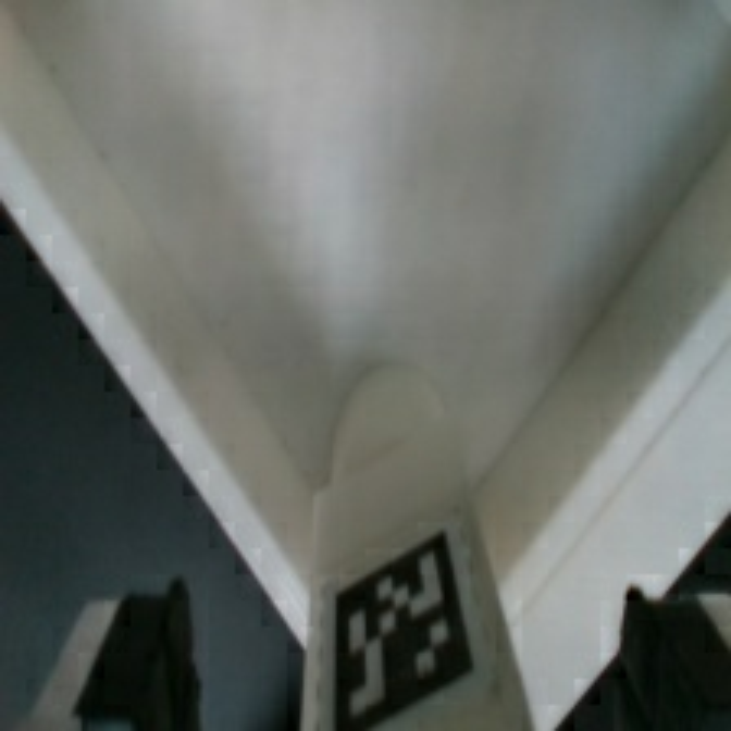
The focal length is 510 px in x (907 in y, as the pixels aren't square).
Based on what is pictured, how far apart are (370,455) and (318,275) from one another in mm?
29

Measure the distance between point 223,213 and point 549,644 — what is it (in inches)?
3.81

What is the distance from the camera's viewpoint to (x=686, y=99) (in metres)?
0.124

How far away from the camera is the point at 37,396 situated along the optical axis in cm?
13.3

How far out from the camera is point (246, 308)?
0.129 m

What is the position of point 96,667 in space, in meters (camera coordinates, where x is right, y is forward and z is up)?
(-0.037, 0.070, -0.023)

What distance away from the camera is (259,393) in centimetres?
13.4

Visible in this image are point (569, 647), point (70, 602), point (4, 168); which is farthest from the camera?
point (70, 602)

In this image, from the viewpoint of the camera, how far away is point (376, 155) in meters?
0.123

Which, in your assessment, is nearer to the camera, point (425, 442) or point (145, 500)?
point (425, 442)

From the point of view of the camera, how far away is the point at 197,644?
0.150 metres

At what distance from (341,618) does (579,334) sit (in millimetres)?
82

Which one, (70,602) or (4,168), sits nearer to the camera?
(4,168)

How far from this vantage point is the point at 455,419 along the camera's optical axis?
137mm

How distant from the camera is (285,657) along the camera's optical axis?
152 millimetres

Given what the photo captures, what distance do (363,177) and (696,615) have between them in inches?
3.28

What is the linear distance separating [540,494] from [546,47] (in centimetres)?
5.9

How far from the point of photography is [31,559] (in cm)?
14.2

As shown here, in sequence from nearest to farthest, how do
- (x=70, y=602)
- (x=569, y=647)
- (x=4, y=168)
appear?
(x=4, y=168) → (x=569, y=647) → (x=70, y=602)

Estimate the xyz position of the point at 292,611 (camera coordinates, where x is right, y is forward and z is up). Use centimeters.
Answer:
(-1.8, 11.6, -3.2)

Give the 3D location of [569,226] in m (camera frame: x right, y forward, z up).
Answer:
(0.049, 0.129, 0.019)

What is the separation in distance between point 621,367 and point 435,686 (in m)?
0.072

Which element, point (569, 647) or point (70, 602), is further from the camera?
point (70, 602)
